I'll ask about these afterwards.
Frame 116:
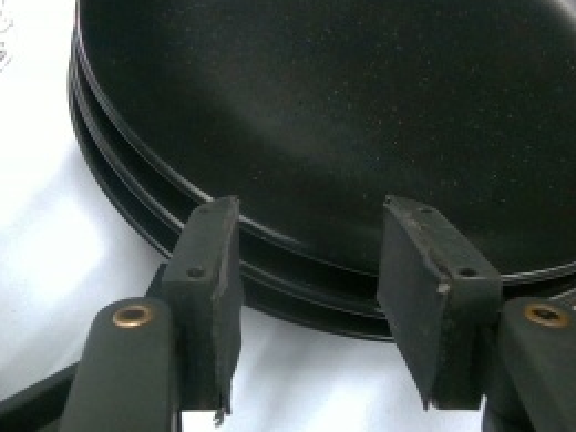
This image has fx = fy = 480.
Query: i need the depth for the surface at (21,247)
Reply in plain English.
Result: That's 15.0 cm.
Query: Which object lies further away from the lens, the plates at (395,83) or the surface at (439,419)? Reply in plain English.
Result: The more distant is the plates at (395,83).
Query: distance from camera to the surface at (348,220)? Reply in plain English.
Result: The surface at (348,220) sits about 13.1 cm away.
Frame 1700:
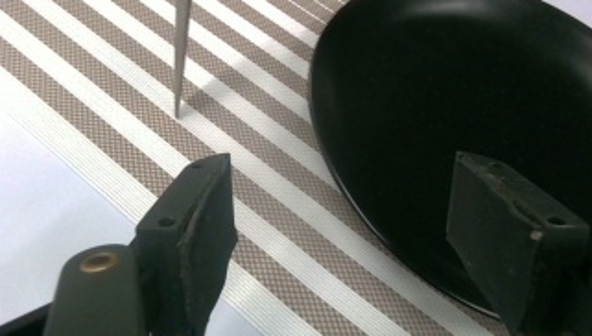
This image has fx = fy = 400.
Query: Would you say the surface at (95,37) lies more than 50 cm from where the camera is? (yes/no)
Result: No.
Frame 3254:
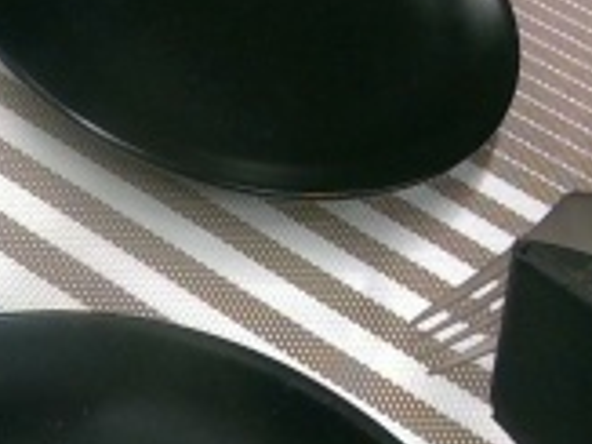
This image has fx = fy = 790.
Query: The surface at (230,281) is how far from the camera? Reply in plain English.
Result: Depth: 24.1 cm.
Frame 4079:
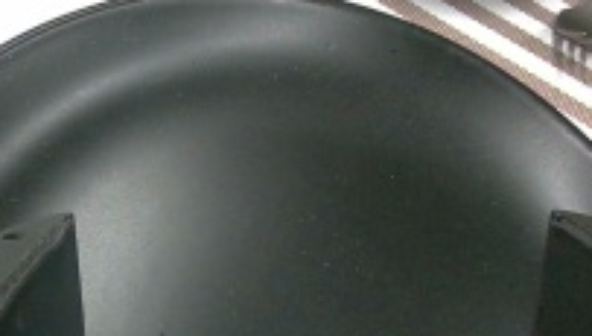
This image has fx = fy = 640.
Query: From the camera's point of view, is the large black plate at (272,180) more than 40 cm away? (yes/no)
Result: No.
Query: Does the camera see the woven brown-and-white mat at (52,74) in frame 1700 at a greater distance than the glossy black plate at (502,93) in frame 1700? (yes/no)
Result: No.
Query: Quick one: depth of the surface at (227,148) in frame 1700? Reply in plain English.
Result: Depth: 19.5 cm.
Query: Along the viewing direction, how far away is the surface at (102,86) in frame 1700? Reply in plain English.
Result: Roughly 20.1 cm from the viewpoint.
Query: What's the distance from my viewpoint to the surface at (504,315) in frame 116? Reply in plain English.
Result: It's about 7.0 cm away.
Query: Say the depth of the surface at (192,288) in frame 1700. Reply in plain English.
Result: It's 7.2 cm away.
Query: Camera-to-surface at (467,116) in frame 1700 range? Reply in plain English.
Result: Roughly 21.9 cm.
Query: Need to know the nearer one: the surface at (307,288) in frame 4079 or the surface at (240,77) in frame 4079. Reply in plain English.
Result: The surface at (307,288) in frame 4079 is closest.
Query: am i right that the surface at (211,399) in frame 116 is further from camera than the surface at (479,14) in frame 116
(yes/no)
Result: No.
